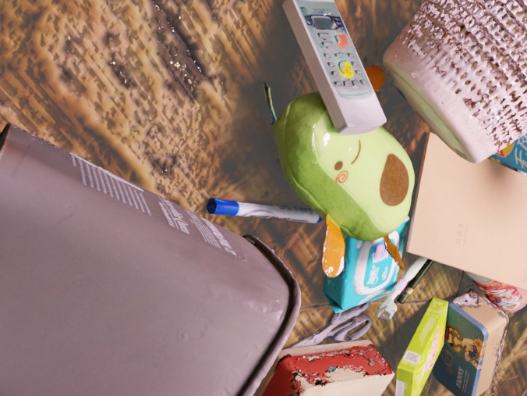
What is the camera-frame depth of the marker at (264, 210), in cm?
74.6
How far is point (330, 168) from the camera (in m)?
0.682
